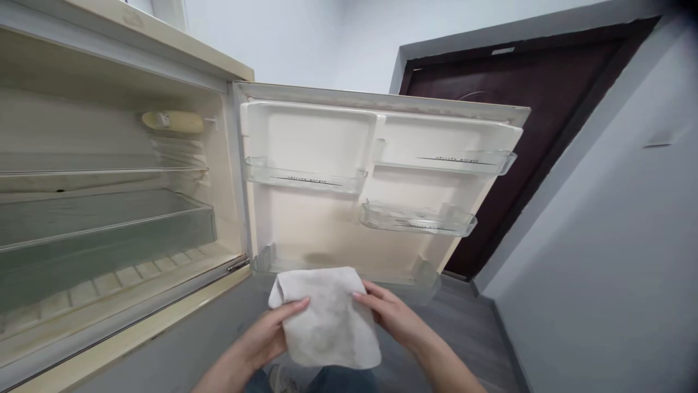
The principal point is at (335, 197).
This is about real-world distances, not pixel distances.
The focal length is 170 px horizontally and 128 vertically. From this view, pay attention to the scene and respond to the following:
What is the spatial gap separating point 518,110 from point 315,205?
427 millimetres

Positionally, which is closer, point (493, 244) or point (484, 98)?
point (484, 98)

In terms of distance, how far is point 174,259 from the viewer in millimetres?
467

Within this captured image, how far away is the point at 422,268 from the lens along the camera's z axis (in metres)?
0.419

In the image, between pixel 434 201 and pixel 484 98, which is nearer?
pixel 434 201

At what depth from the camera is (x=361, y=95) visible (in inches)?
10.85

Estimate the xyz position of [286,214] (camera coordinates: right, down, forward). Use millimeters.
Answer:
(-116, 54, 404)

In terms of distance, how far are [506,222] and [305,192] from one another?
1577mm

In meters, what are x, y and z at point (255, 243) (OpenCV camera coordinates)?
(-0.172, 0.133, 0.365)

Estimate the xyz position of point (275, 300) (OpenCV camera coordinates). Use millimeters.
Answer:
(-89, 205, 252)

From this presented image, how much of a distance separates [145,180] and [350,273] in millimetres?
823

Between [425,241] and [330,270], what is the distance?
0.907ft

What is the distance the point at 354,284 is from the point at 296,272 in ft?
0.318

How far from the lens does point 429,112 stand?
0.930 feet

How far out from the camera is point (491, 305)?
4.116 feet

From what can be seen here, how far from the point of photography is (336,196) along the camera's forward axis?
0.377 metres

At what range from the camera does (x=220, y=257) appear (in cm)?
49.2

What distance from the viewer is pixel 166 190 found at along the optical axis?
62.3 centimetres

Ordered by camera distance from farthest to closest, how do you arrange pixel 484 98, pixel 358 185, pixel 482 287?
pixel 482 287 → pixel 484 98 → pixel 358 185

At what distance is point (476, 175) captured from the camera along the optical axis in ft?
0.963

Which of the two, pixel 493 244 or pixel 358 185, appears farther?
pixel 493 244

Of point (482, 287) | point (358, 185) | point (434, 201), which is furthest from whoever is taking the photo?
point (482, 287)

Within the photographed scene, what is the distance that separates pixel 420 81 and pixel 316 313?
1650 mm
